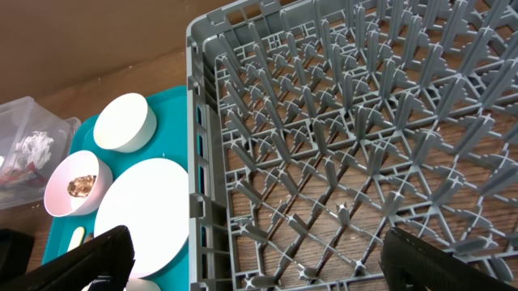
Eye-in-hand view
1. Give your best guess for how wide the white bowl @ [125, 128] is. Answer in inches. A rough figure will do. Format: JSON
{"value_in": 5}
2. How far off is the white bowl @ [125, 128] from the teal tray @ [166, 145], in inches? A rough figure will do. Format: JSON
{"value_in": 4}
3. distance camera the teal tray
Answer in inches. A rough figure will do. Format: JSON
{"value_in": 19}
